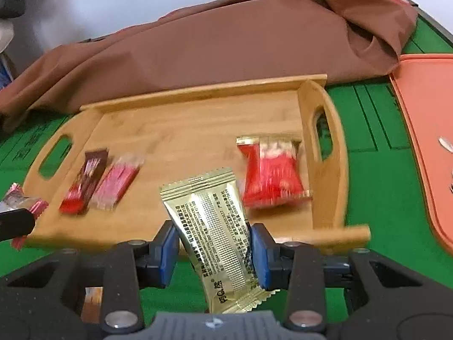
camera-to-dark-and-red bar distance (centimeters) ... 33.8
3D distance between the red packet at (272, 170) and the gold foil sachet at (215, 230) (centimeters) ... 13.6
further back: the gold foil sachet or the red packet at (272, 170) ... red packet
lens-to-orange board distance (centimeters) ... 29.9
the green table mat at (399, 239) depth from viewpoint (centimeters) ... 22.8
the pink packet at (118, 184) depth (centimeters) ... 33.1
